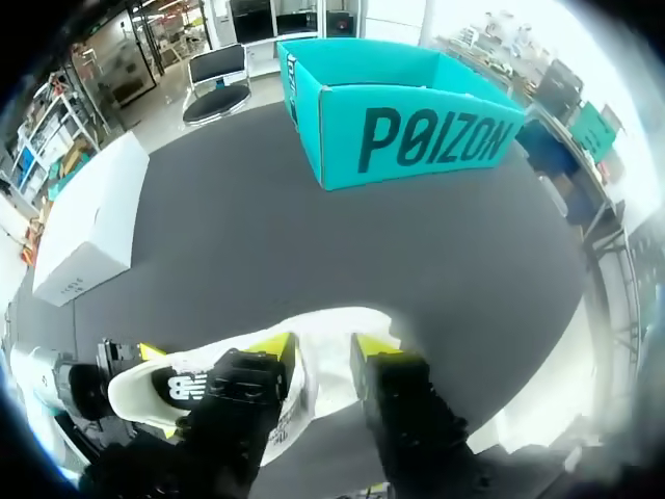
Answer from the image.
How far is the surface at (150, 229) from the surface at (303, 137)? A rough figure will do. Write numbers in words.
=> twelve inches
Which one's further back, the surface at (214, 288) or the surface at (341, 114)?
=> the surface at (214, 288)
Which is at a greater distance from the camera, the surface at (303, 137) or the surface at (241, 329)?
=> the surface at (303, 137)
